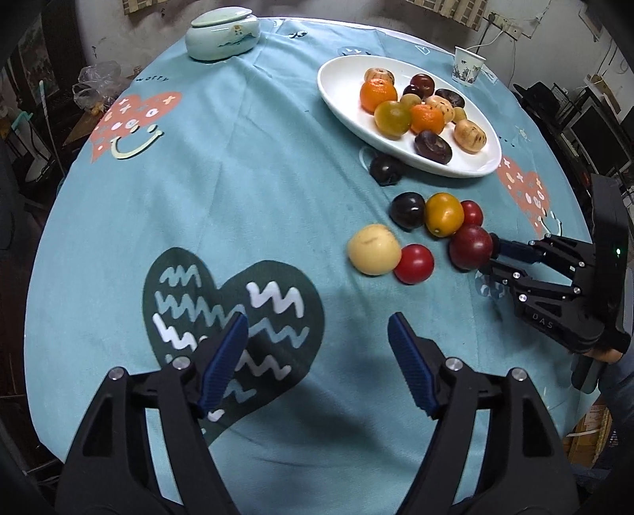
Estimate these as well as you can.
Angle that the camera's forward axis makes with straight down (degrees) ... 22
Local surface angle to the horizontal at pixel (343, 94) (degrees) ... 18
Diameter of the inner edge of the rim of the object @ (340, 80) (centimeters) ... 24
